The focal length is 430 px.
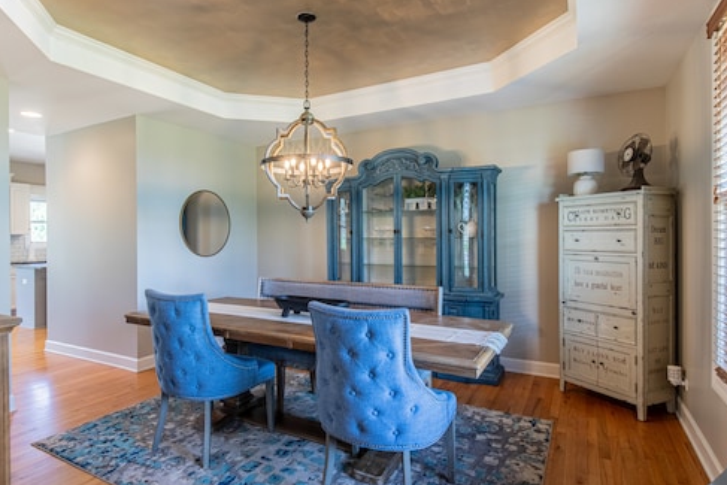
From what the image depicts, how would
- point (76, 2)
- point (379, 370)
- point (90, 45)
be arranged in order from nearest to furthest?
1. point (379, 370)
2. point (76, 2)
3. point (90, 45)

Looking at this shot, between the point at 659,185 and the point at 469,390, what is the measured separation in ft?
7.13

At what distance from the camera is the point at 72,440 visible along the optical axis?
252 centimetres

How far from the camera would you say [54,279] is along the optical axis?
4.31 meters

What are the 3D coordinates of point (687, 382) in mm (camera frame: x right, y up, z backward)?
(2035, -890, -3000)

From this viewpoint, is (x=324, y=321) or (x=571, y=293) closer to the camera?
(x=324, y=321)

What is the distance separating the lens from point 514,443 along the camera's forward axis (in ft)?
8.90

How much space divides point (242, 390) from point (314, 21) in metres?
2.34

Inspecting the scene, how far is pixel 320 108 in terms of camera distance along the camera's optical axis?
4387 millimetres

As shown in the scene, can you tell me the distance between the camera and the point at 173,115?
3.96 meters

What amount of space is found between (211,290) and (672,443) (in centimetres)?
404

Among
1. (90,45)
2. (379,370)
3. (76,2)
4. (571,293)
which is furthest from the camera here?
(571,293)

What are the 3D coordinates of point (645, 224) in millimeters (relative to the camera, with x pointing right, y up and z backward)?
(1859, 122, -3107)

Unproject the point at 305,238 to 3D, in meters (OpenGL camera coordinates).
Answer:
(-0.71, 0.06, -5.12)

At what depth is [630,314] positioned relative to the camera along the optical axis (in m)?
3.18

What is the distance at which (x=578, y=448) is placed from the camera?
8.84 ft

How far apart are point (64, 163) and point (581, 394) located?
5.26 m

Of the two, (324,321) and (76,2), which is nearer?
(324,321)

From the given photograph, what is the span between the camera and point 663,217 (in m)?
3.20

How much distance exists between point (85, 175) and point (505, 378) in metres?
4.47

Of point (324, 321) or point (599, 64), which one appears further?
point (599, 64)

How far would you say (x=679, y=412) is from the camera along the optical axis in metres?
3.14

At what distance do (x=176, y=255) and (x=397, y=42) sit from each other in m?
2.89
